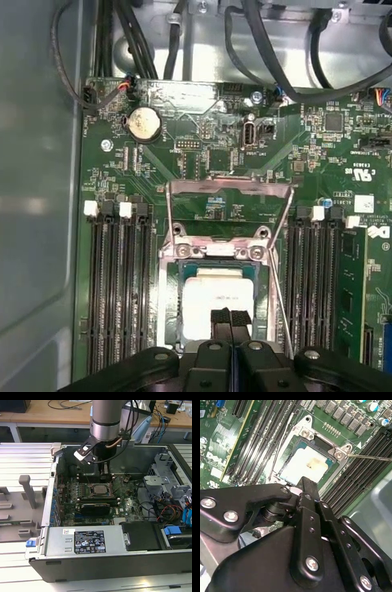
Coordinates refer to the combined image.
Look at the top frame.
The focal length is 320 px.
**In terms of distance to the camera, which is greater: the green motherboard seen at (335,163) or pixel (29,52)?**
The green motherboard seen at (335,163)

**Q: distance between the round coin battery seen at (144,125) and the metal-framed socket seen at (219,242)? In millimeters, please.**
Approximately 88 mm

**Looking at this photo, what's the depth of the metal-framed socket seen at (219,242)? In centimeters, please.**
Approximately 20.4 cm

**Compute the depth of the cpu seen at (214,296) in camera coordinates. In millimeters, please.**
Approximately 201 mm

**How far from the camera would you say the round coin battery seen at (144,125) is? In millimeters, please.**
Approximately 207 mm

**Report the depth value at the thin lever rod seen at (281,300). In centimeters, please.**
Approximately 20.7 cm

